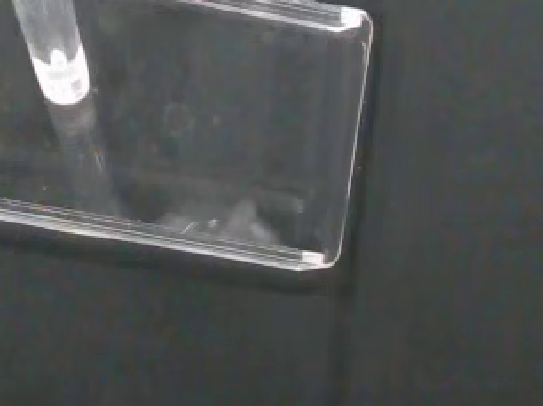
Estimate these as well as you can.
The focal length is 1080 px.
the post at pixel (43,11) range from camera	12 inches
point (59,110) depth (from camera)	15 inches
point (11,160) observed depth	14 inches
depth to point (439,144)	15 inches
distance from camera to point (243,226)	14 inches
lens-to-point (57,32) distance	13 inches
